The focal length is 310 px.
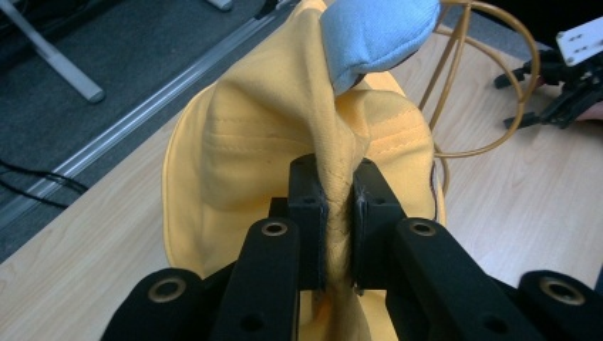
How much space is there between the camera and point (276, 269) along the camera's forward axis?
61 millimetres

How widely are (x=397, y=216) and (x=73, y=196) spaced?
130.4 centimetres

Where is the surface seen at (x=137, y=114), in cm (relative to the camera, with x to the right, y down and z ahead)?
(-65.7, -22.6, 122.8)

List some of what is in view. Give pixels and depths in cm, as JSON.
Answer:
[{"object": "blue ear", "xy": [377, 34], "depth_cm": 8.3}]

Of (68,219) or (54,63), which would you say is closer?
(68,219)

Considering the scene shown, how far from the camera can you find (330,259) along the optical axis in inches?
3.40

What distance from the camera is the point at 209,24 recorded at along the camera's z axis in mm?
1450

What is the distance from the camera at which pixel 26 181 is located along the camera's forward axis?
43.60 inches

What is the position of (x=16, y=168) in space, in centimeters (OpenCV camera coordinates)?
(-105.1, -0.9, 112.9)

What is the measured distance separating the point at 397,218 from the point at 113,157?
4.235ft

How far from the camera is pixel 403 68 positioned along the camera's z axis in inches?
21.11

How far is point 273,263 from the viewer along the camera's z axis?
62 mm

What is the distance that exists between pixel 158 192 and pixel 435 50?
1.716 ft

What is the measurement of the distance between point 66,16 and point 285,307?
1.990 metres

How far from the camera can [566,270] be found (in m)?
0.378

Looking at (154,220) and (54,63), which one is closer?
(154,220)

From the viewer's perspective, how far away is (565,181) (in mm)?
432

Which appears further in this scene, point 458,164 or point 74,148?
point 74,148
